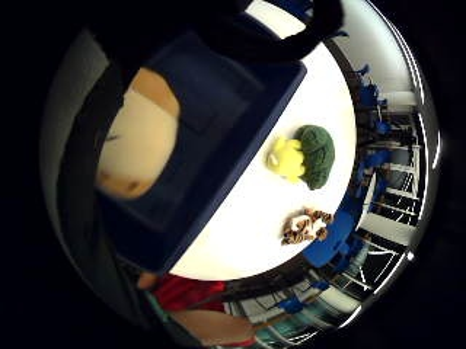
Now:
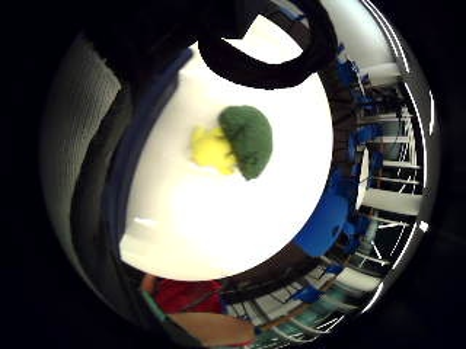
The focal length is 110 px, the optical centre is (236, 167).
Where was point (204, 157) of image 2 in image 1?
[284, 166]
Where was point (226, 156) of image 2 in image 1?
[300, 166]
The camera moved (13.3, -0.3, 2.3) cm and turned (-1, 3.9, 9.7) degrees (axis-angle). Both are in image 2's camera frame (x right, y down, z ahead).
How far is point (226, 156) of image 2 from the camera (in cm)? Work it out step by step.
Same point in image 1: (300, 166)
Lens distortion: too large to triangulate
Depth by eye ≈ 19.1 cm
